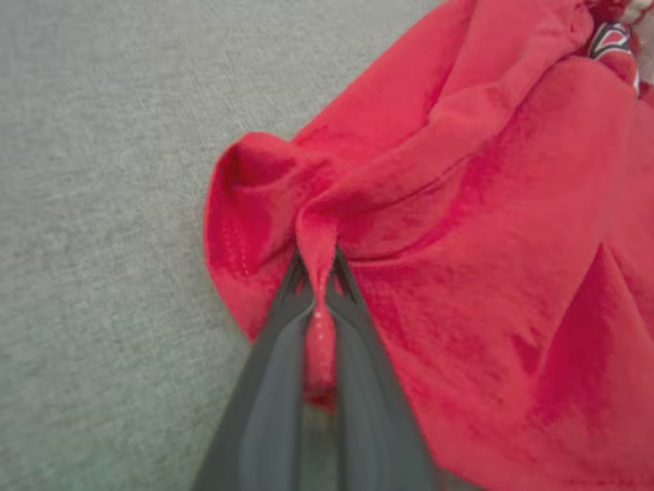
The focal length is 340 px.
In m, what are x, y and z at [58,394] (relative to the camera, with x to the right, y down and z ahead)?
(-0.063, 0.035, 0.073)

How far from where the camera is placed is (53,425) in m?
0.070

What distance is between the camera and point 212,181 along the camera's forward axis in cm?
10.0

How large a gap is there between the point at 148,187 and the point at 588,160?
0.515 ft

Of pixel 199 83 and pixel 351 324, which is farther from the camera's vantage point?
pixel 199 83

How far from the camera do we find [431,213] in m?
0.113

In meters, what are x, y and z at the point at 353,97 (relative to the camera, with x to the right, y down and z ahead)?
(0.011, -0.062, 0.138)

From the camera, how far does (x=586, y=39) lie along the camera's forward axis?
0.562 ft

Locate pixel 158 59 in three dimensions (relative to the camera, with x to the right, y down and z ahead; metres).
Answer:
(-0.069, -0.076, 0.128)

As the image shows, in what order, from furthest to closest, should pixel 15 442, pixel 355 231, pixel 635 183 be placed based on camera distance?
pixel 635 183
pixel 355 231
pixel 15 442

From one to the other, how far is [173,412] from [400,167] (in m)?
0.093

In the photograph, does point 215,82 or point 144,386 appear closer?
point 144,386

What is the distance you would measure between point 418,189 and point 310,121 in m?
0.050

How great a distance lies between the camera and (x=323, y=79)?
14.5 cm

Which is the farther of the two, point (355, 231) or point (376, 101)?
point (376, 101)

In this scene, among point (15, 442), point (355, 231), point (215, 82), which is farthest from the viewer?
point (215, 82)

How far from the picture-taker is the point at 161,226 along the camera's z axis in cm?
9.6

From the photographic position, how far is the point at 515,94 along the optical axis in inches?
4.90

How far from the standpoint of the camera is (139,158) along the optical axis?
4.09 inches

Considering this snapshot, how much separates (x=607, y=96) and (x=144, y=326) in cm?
19.0

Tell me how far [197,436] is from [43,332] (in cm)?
4.6

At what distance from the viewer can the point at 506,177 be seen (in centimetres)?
12.6

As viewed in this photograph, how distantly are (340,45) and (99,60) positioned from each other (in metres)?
0.109
